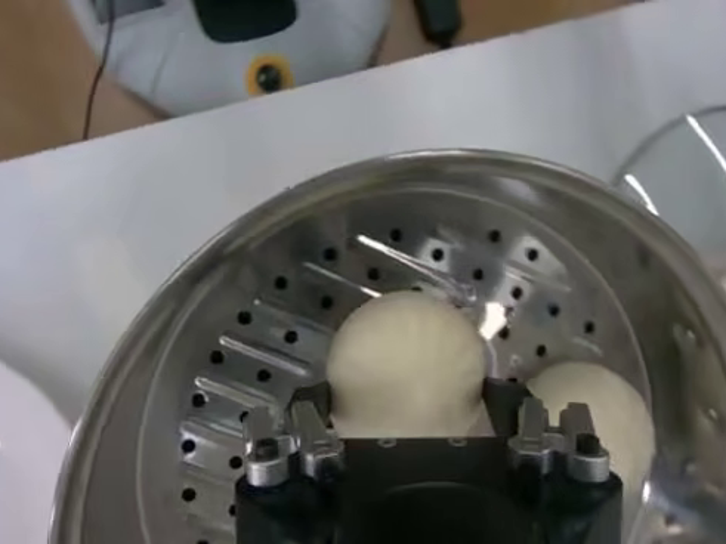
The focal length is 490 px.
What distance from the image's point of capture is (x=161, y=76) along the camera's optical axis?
869 millimetres

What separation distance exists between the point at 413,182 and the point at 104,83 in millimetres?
1074

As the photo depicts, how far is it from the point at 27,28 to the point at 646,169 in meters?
1.236

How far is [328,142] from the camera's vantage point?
15.61 inches

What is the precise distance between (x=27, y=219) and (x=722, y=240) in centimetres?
59.5

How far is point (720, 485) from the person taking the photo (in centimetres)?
22.8

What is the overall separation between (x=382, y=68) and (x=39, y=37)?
1.030m

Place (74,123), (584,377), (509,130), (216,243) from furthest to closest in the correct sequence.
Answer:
(74,123), (509,130), (584,377), (216,243)

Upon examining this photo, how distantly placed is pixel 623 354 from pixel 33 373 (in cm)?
40.6

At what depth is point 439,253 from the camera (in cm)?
26.2

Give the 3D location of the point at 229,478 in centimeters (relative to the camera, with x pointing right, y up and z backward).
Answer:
(-6.8, -10.6, -25.0)

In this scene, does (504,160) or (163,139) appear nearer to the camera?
(504,160)

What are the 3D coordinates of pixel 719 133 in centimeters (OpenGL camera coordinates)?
(34.3, 13.3, -45.0)

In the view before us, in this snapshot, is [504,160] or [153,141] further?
[153,141]

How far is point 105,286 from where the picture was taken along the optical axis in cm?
37.5

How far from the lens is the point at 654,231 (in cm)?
19.6

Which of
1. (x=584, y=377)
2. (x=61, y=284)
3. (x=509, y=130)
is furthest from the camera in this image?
(x=509, y=130)

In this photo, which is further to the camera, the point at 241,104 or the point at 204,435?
the point at 241,104

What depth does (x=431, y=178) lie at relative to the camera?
0.763 feet

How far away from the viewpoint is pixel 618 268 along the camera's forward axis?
0.817 feet

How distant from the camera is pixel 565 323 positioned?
268 millimetres

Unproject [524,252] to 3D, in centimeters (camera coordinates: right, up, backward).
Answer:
(8.8, 1.1, -26.3)

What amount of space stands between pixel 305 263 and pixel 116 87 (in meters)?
1.037
